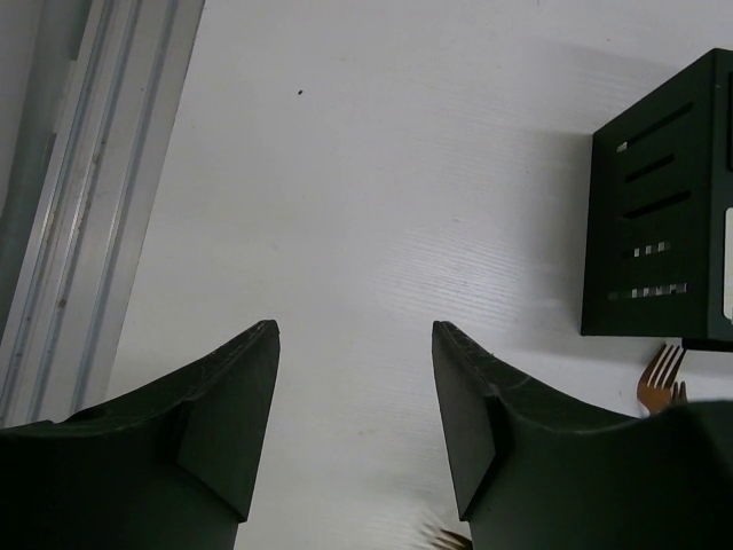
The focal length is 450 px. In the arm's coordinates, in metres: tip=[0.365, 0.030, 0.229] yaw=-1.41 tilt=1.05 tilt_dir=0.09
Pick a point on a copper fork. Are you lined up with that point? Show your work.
Copper fork: pixel (655, 384)
Going straight down, the gripper lands at: (329, 344)
Error right in the picture ≈ 0.283 m
Error up in the picture ≈ -0.037 m
Picture right, in the arm's axes = (cos(yaw), sin(yaw)) = (cos(-1.41), sin(-1.41)) = (0.160, -0.987)
Picture up, in the arm's axes = (-sin(yaw), cos(yaw)) = (0.987, 0.160)
Move = error right * picture right + error up * picture up = 0.283 * (0.160, -0.987) + (-0.037) * (0.987, 0.160) = (0.009, -0.285) m
Target = tip + move = (0.365, 0.030) + (0.009, -0.285) = (0.374, -0.255) m
Length of the move = sqrt(0.009^2 + (-0.285)^2) = 0.285 m
Lined up (within 0.02 m)? 0.285 >= 0.02, so no
